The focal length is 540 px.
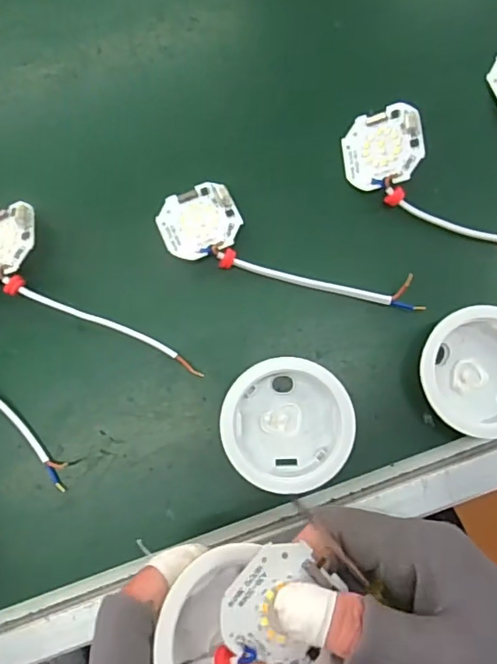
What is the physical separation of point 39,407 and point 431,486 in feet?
0.763

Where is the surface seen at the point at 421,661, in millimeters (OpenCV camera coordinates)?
(58, 111, 181)

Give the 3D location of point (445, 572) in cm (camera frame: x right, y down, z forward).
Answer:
(7.4, 9.1, 20.3)

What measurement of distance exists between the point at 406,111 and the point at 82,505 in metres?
0.304

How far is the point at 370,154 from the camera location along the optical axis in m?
0.332

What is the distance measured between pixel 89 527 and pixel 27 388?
0.091 m

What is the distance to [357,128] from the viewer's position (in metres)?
0.339

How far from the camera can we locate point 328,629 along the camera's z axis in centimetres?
19.4

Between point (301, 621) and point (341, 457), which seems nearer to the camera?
point (301, 621)

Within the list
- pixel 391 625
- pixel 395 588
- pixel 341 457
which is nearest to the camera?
pixel 391 625

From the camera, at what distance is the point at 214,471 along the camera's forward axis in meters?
0.314

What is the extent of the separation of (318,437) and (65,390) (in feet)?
0.506

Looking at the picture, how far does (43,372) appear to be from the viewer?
1.065 ft

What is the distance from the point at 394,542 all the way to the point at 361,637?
38 mm

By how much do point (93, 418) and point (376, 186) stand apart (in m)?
0.223

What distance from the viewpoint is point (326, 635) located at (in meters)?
0.193

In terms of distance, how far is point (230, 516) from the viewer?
314mm

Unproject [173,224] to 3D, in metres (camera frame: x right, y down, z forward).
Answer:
(-0.046, -0.066, 0.328)

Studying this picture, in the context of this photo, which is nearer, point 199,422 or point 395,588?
point 395,588

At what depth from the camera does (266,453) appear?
31.3 centimetres

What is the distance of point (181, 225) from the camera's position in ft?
1.073

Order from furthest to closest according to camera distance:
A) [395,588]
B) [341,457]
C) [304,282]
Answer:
[304,282] → [341,457] → [395,588]

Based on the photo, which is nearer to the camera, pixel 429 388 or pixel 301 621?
pixel 301 621
